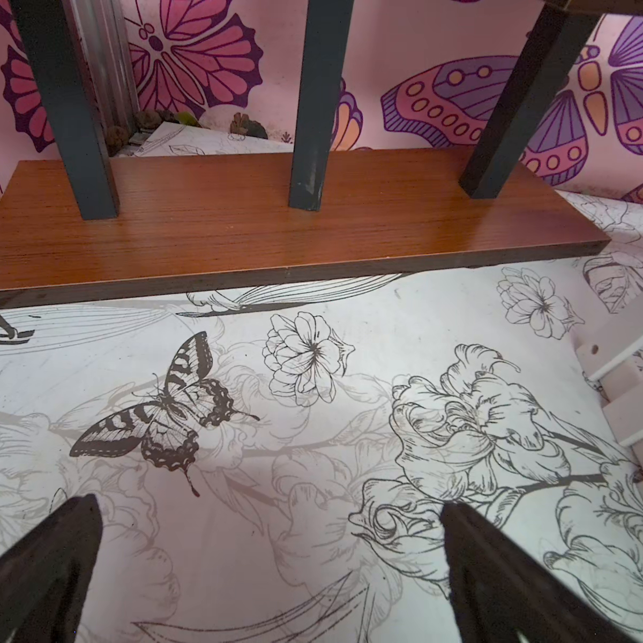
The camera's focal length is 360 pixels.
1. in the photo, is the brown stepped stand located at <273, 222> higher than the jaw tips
yes
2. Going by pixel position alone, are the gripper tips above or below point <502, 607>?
above
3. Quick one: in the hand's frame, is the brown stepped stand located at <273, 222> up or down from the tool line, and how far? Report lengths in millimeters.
23 up
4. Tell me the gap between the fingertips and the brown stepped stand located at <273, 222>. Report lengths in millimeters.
212
